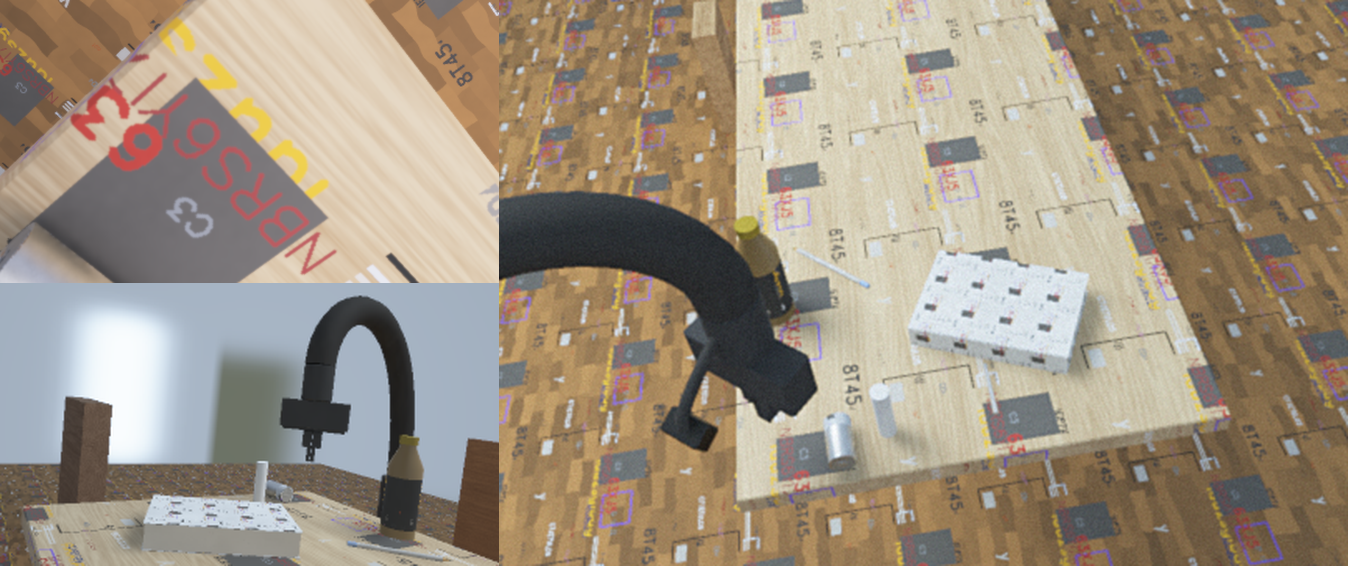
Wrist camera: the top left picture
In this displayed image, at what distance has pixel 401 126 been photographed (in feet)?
0.576

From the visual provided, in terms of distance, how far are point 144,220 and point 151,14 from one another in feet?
2.622

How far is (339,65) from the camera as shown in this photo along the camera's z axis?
169 mm

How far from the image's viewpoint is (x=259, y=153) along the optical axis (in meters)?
0.180

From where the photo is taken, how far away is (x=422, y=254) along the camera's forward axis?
0.193m

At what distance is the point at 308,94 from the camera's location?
172 mm

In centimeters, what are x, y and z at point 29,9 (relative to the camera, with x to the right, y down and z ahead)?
(-34.4, -20.6, 94.9)

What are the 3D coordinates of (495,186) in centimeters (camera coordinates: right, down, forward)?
(7.6, 1.4, 18.3)

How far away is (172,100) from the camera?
17.4 centimetres

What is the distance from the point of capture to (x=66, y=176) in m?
0.184

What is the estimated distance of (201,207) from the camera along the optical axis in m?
0.188

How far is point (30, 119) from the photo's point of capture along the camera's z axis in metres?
1.022

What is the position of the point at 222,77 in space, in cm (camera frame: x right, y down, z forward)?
(-0.8, -1.8, 17.1)
